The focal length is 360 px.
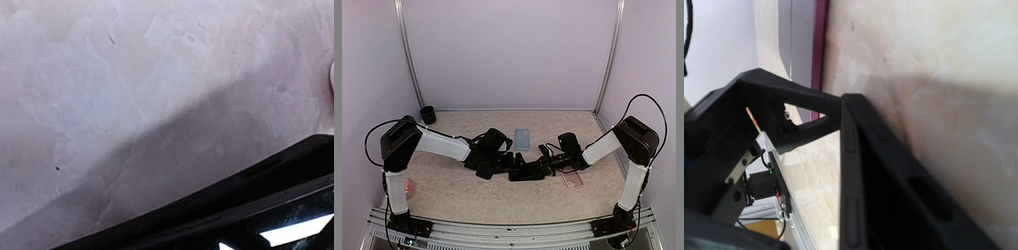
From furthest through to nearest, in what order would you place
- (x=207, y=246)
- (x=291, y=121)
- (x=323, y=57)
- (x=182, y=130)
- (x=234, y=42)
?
(x=323, y=57) → (x=291, y=121) → (x=234, y=42) → (x=182, y=130) → (x=207, y=246)

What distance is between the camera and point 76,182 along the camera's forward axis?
0.112 meters

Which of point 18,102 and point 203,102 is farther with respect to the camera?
point 203,102

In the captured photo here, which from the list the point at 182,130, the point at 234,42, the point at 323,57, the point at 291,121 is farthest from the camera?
the point at 323,57

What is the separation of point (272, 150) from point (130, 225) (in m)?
0.092

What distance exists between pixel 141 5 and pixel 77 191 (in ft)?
0.235

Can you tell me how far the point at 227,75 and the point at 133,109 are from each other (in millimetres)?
52

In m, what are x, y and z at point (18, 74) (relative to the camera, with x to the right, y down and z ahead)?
(-0.045, -0.016, 0.102)

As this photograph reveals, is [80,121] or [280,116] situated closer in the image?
[80,121]

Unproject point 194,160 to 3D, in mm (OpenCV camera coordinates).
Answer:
(11, 14, 143)

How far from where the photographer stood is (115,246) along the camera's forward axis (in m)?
0.101

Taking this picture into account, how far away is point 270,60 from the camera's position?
0.587ft

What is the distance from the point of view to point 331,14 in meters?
0.233

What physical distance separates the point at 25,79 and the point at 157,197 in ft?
0.207

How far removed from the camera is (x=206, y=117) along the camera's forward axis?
0.148m

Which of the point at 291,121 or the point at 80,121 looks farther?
the point at 291,121

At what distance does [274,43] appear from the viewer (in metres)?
0.183

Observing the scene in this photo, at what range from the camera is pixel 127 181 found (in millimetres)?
124

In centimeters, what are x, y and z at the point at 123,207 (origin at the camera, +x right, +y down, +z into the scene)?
(-1.5, 2.9, 12.2)

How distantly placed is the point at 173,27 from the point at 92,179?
68 mm

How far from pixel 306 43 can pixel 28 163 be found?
0.175 metres

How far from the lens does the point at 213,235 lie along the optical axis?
0.100 m

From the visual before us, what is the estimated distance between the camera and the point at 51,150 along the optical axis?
0.351ft
